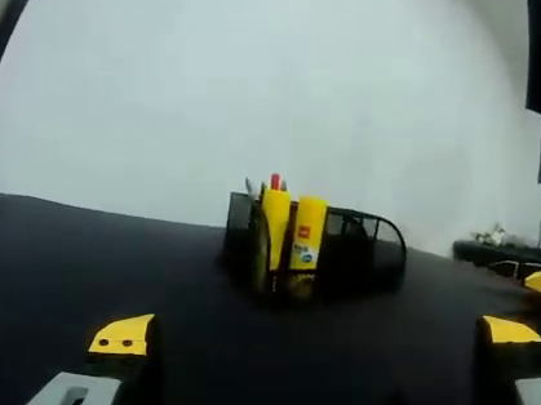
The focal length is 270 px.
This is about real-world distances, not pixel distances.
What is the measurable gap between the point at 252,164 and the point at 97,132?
0.39 m

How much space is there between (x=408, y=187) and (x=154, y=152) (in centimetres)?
87.3

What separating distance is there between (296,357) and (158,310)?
0.12 meters

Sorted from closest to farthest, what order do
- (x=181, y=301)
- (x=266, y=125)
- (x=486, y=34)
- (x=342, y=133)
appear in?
(x=181, y=301), (x=266, y=125), (x=342, y=133), (x=486, y=34)

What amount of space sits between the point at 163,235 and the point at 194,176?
7.60 inches

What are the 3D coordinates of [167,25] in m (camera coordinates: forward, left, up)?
(0.530, 0.268, 0.418)

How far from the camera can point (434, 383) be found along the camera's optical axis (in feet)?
0.44

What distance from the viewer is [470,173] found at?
3.751ft

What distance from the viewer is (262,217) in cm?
28.6

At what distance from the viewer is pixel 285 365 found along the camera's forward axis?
16.5cm

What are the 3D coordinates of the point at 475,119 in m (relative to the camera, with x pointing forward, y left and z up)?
(1.136, -1.093, 0.464)

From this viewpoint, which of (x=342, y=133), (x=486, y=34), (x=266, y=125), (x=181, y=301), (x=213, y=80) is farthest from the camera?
(x=486, y=34)

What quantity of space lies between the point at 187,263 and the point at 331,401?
269 mm

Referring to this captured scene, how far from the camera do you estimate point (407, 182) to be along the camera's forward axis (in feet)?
3.10

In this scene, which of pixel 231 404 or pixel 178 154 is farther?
pixel 178 154

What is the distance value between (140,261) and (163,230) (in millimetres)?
195

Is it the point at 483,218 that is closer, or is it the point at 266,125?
the point at 266,125

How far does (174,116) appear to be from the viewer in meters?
0.58

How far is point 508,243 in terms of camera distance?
1.11 m

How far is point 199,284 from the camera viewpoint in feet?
0.96

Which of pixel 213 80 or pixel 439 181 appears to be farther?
pixel 439 181

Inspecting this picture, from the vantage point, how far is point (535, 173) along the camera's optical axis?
5.092 ft

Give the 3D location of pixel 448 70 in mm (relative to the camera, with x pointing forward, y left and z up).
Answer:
(1001, -825, 647)
